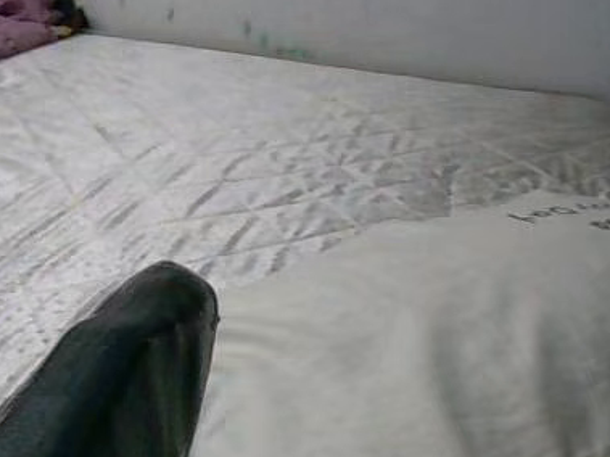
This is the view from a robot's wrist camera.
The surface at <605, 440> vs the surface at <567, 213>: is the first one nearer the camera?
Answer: yes
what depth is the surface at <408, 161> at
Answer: 1015 mm
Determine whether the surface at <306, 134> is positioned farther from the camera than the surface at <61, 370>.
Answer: yes
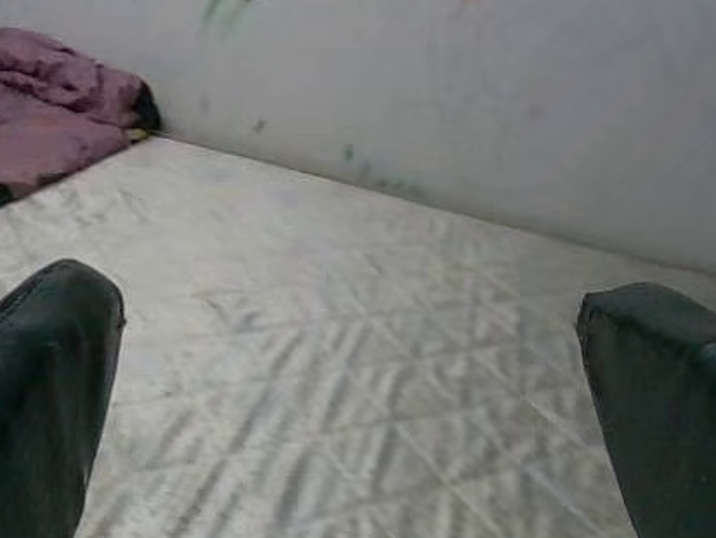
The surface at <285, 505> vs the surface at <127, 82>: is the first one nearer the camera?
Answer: yes
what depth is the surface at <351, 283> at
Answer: 981 mm
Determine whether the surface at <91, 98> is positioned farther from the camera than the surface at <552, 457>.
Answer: yes
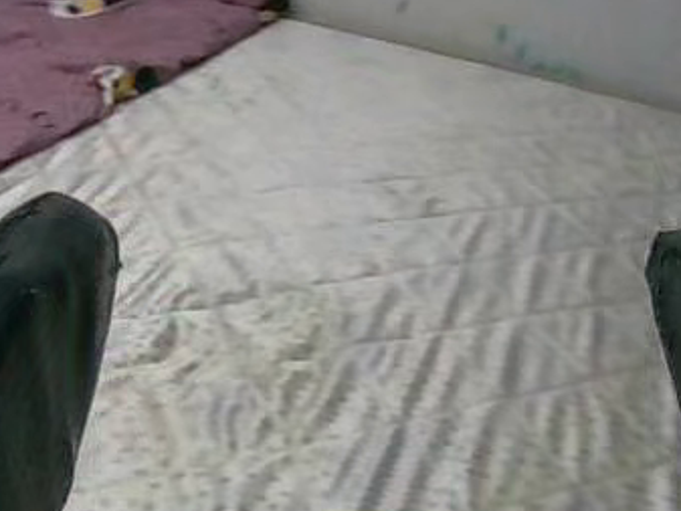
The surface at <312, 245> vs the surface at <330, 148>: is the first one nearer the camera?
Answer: yes
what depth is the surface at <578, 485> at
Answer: 618 mm
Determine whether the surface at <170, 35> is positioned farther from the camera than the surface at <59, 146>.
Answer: yes
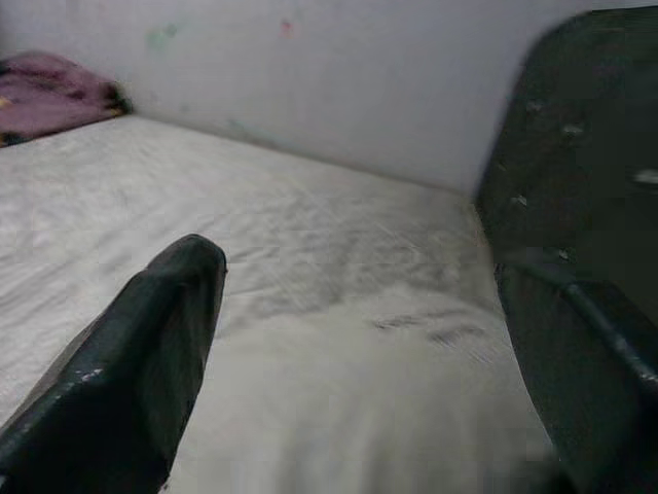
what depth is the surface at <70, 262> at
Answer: 714 mm
